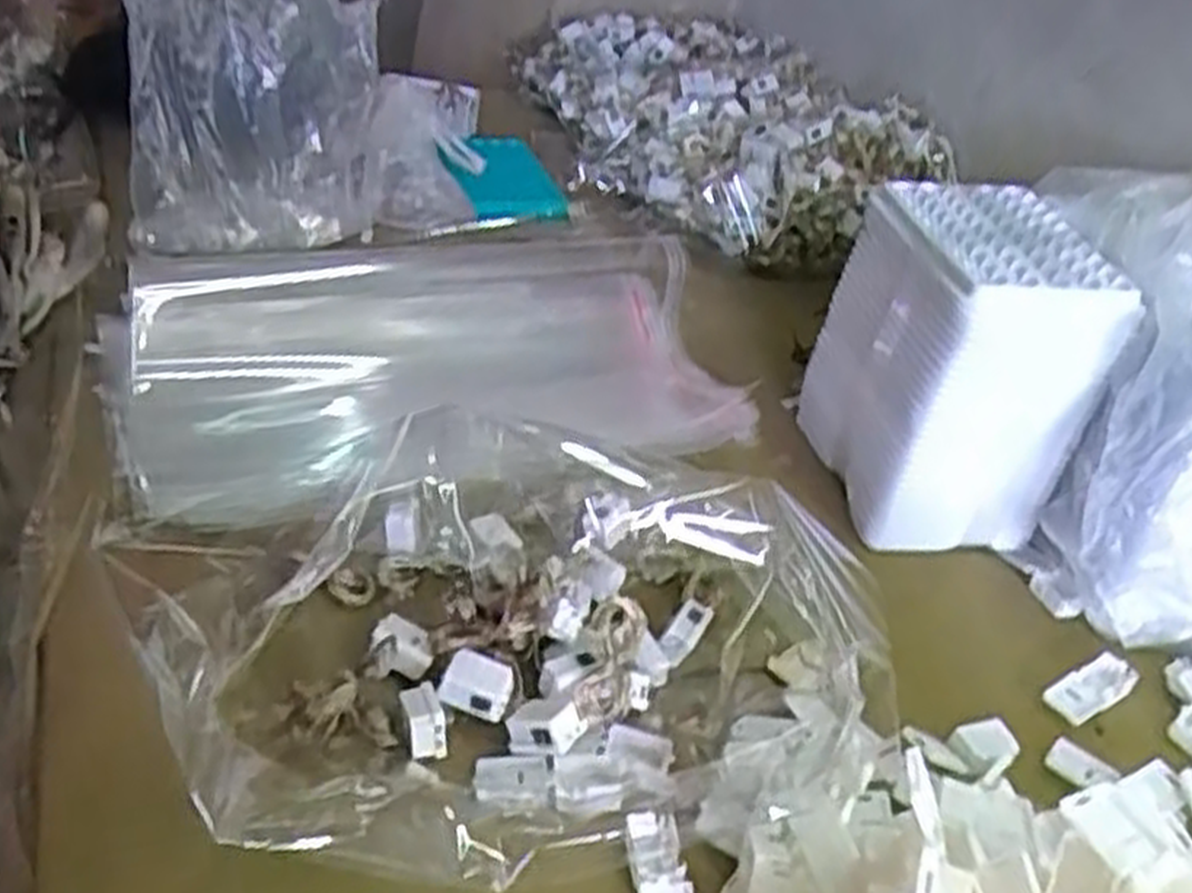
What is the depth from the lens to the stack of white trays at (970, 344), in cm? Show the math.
Opposite edges: (1026, 188), (886, 551)
Real size across the line of sight ≈ 20.7 cm
Size in pixels = √((1026 − 886)² + (551 − 188)²) = 389 px
Focal length ≈ 1150 px
Depth = focal length × real size ÷ size in pixels = 1150 × 20.7 ÷ 389 = 61.2 cm
